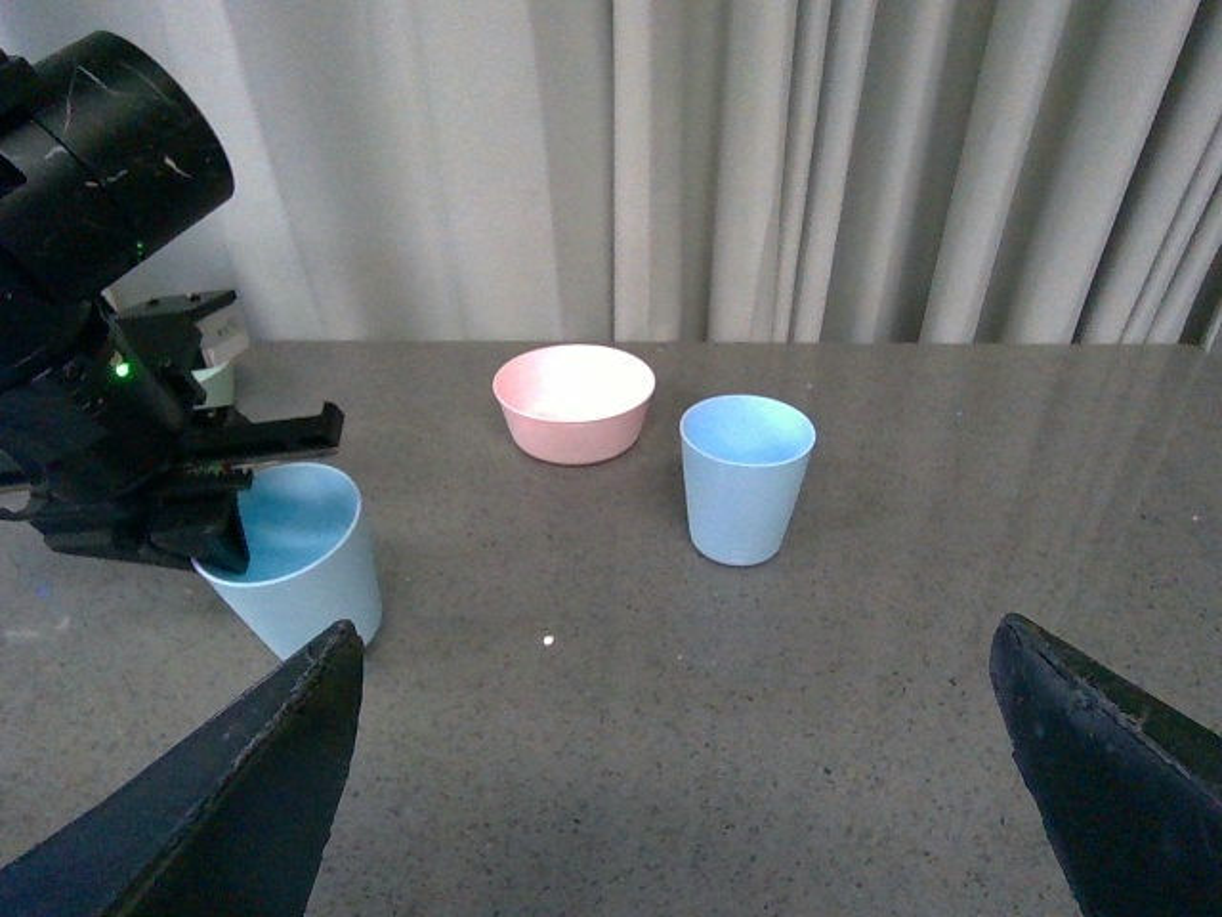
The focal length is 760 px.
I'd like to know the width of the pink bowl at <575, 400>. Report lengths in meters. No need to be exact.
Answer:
0.11 m
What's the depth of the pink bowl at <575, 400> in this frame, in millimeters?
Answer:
624 mm
